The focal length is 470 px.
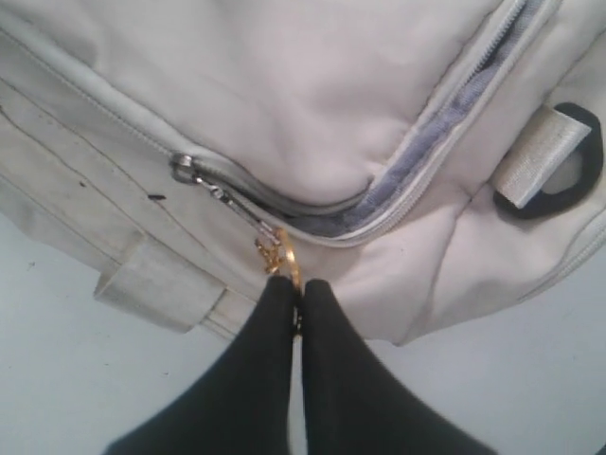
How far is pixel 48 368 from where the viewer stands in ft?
1.03

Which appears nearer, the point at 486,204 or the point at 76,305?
the point at 486,204

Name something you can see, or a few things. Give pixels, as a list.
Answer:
- slider (182, 166)
- black D-ring (595, 156)

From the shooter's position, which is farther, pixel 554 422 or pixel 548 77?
pixel 554 422

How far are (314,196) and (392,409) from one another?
0.13 metres

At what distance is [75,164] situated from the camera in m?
0.17

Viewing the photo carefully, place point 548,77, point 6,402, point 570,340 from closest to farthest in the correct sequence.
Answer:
point 548,77 → point 6,402 → point 570,340

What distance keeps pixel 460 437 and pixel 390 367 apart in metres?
0.34

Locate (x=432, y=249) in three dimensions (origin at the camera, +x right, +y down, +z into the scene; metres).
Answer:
(0.054, 0.017, 0.195)

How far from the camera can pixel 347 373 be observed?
0.253 feet

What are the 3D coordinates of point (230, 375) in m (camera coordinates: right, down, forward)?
(-0.012, 0.027, 0.076)

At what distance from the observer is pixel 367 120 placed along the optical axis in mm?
197

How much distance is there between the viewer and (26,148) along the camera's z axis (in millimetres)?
171

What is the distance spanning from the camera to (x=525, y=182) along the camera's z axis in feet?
0.58

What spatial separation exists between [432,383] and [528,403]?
105 mm

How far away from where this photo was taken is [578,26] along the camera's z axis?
0.16 meters

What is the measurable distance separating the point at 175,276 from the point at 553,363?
15.43 inches

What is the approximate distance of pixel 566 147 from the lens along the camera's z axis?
167 millimetres
